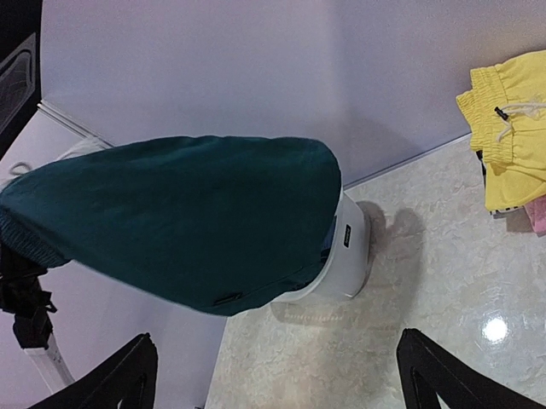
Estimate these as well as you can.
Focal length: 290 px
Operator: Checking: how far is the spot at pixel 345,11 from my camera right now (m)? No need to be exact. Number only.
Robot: 0.40
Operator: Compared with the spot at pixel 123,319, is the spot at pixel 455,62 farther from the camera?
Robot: No.
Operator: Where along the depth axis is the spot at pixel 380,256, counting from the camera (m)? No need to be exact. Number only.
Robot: 0.58
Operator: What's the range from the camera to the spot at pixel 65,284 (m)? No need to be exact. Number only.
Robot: 0.69
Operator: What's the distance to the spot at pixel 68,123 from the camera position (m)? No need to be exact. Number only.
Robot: 0.80
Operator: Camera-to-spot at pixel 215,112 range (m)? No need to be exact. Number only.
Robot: 0.68
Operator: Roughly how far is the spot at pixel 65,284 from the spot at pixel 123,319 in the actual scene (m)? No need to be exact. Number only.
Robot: 0.21
